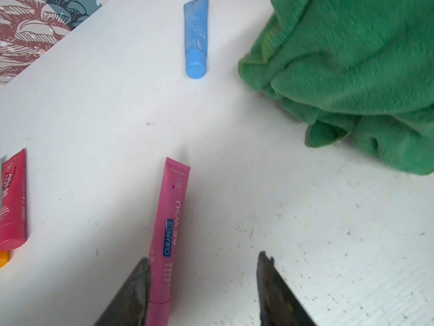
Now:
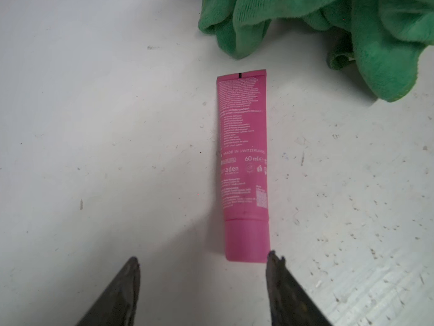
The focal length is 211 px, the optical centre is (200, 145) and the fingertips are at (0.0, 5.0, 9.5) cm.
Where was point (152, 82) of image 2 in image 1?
[149, 155]
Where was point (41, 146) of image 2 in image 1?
[72, 203]
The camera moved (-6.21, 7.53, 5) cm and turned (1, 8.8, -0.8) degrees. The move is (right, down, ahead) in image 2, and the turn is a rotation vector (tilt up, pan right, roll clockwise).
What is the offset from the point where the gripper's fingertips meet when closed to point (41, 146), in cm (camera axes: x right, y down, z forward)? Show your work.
Same point in image 1: (72, 203)
Lens distortion: small, but non-square pixels can throw off triangulation
Depth: about 20.9 cm
Right of the camera = (x - centre x) * depth / focal length = (41 - 200) * 20.9 / 211 = -15.7 cm
Down from the camera = (y - centre y) * depth / focal length = (146 - 145) * 20.9 / 211 = 0.1 cm
From the fingertips = (right, down, depth) - fingertips = (-15.7, 0.1, 20.9) - (0.0, 5.0, 9.5) = (-15.7, -4.9, 11.4) cm
Between the fingers? no
